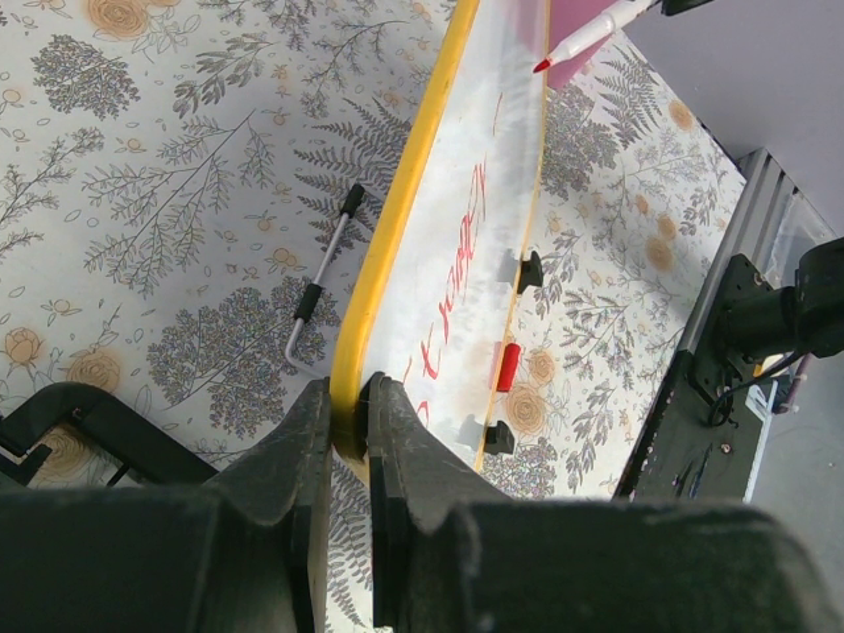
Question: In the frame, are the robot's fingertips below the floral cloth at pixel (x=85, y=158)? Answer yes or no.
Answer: yes

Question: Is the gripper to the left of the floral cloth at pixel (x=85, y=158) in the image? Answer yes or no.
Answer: no

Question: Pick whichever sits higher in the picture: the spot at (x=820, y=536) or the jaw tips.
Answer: the jaw tips

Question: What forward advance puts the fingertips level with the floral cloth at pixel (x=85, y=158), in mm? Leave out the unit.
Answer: 219

